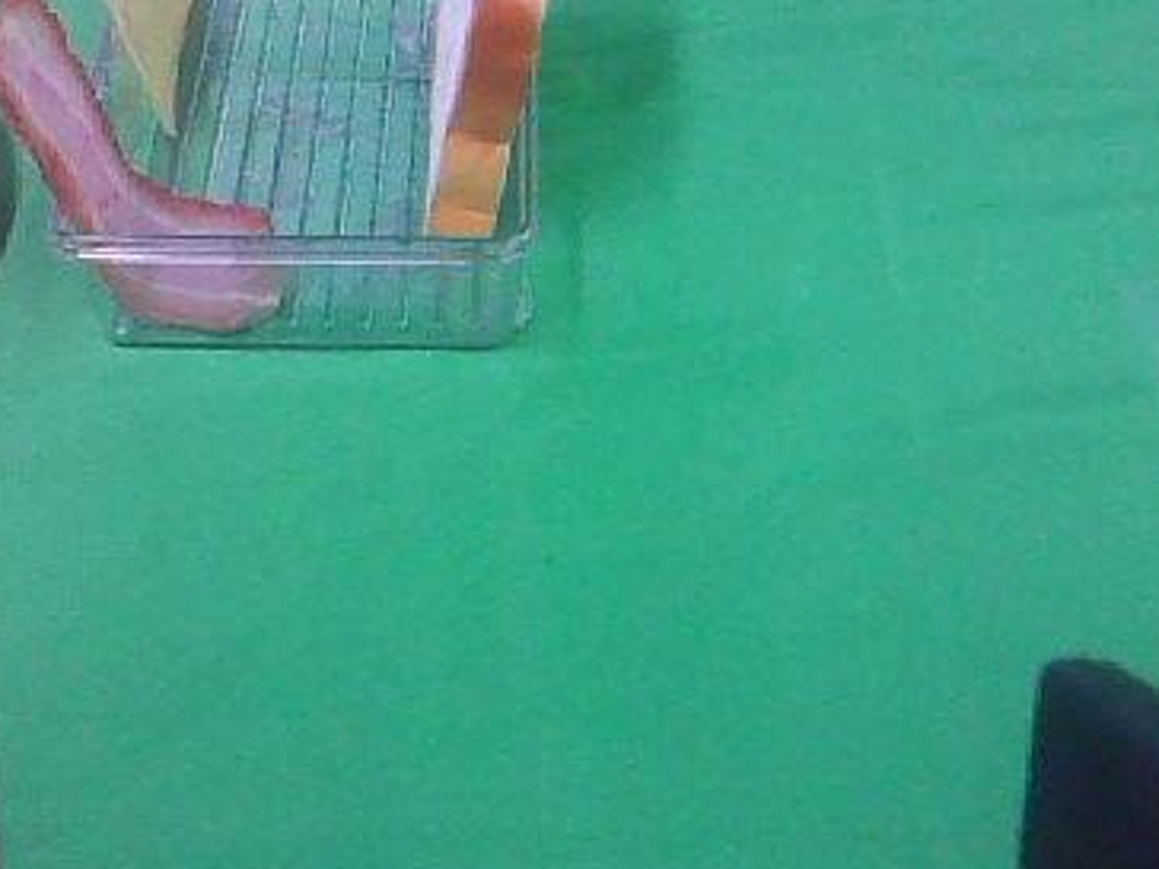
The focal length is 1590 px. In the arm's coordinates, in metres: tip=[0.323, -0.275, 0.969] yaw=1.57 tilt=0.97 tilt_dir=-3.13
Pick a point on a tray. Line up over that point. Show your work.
Tray: pixel (307, 294)
Where the gripper would land: below the picture
Error right in the picture ≈ -0.050 m
Error up in the picture ≈ 0.234 m
Picture right, in the arm's axes = (cos(yaw), sin(yaw)) = (cos(1.57), sin(1.57)) = (0.001, 1.000)
Picture up, in the arm's axes = (-sin(yaw), cos(yaw)) = (-1.000, 0.001)
Move = error right * picture right + error up * picture up = -0.050 * (0.001, 1.000) + 0.234 * (-1.000, 0.001) = (-0.234, -0.050) m
New position = tip + move = (0.323, -0.275) + (-0.234, -0.050) = (0.089, -0.325) m
Distance to move = sqrt((-0.234)^2 + (-0.050)^2) = 0.239 m
Lined up already (within 0.02 m)? 0.239 >= 0.02, so no
